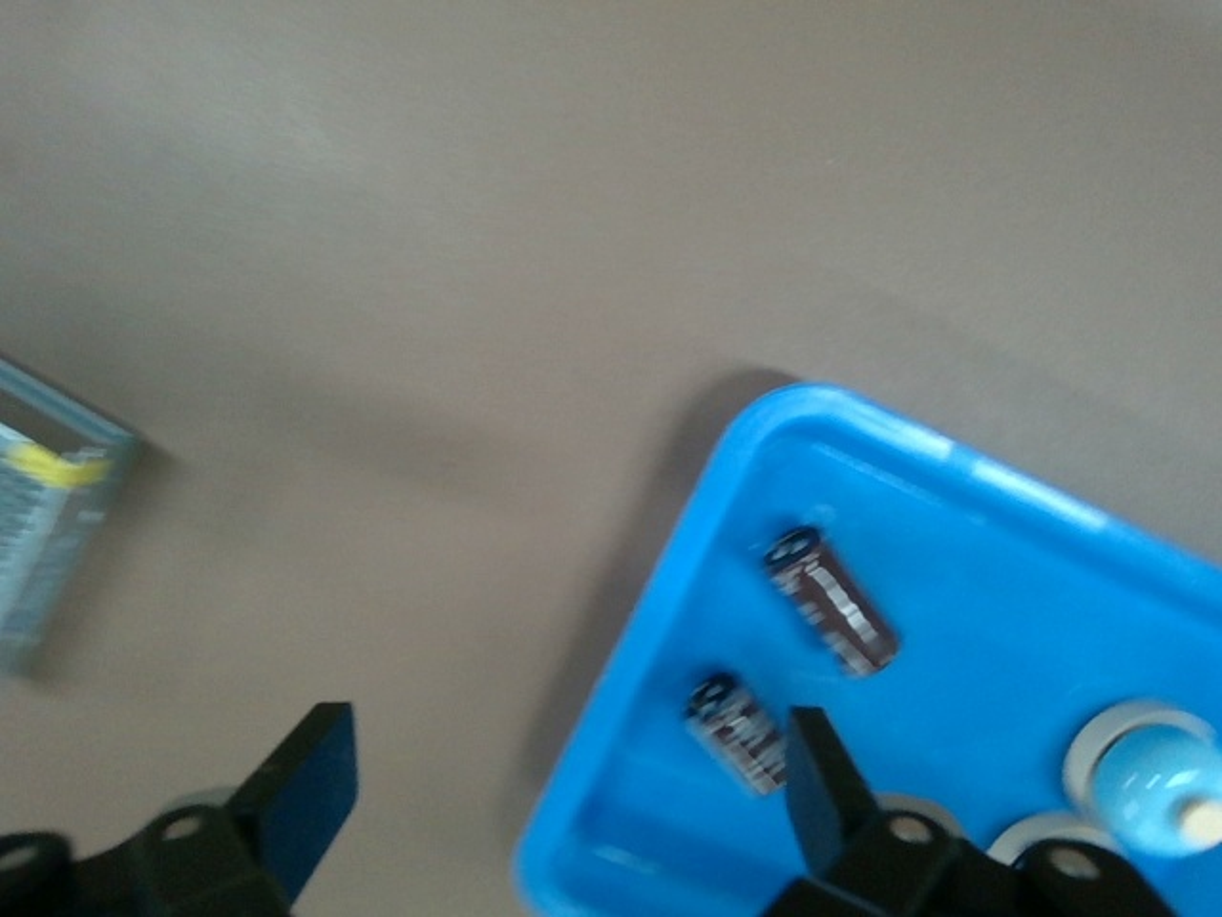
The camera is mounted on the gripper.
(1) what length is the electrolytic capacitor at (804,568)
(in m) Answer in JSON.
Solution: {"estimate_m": 0.068}
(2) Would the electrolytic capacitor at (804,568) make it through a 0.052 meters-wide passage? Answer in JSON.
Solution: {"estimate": true}
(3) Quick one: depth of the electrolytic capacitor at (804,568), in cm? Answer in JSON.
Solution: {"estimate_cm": 29.7}
